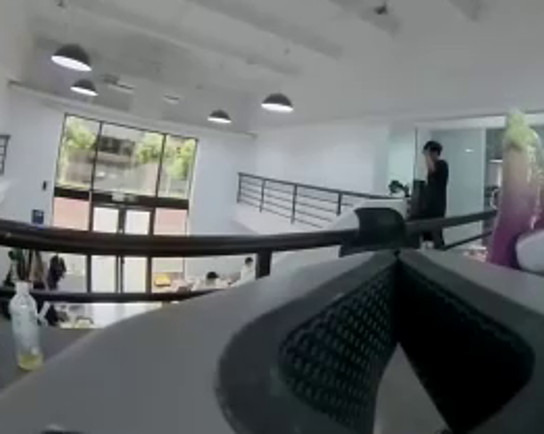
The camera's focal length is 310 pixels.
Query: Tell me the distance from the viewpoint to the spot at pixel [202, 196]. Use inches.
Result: It's 346.2 inches away.
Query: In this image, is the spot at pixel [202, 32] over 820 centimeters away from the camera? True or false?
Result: False
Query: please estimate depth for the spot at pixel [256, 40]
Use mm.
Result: I'd say 5417 millimeters.
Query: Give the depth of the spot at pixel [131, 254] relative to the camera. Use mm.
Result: About 1266 millimeters from the camera.
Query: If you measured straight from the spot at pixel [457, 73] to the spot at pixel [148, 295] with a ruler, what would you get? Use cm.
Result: Around 423.7 centimeters, point to point.
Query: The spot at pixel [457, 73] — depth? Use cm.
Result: The depth is 343.7 centimeters.
